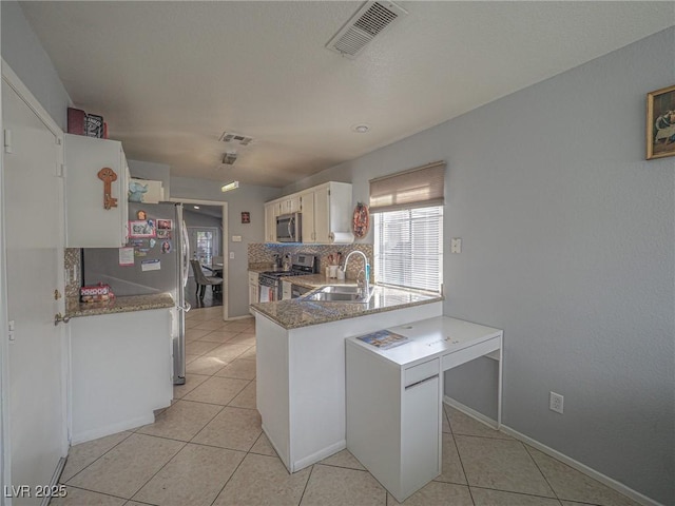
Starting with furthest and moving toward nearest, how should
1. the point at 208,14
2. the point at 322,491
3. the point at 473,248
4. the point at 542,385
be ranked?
the point at 473,248 > the point at 542,385 > the point at 322,491 > the point at 208,14

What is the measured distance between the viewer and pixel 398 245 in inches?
125

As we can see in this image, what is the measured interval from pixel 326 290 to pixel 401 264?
0.83 meters

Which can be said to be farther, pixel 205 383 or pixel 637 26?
pixel 205 383

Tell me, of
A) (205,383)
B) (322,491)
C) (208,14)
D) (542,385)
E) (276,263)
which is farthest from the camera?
(276,263)

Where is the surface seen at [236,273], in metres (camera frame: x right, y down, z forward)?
(-1.78, 0.36, 5.25)

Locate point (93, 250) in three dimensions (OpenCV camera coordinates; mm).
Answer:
(-1960, -21, 2393)

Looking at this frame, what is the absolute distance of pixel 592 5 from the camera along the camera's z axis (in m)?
1.33

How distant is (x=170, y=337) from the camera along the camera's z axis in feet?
7.57

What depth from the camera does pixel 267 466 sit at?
183 centimetres

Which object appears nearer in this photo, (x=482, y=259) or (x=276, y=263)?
(x=482, y=259)

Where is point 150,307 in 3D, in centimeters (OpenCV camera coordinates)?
(-139, 40, 221)

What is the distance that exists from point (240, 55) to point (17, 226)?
53.5 inches

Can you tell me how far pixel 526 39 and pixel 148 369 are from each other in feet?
10.4

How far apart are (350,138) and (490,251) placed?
1714 millimetres

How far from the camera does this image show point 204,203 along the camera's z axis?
4938 millimetres

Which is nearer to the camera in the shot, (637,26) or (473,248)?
(637,26)

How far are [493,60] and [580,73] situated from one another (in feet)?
1.76

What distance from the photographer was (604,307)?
5.55 ft

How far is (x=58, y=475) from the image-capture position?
173 centimetres

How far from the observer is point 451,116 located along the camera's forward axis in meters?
2.46

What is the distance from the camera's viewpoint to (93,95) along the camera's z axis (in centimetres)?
210

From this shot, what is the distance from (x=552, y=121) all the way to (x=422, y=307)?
1.55 m
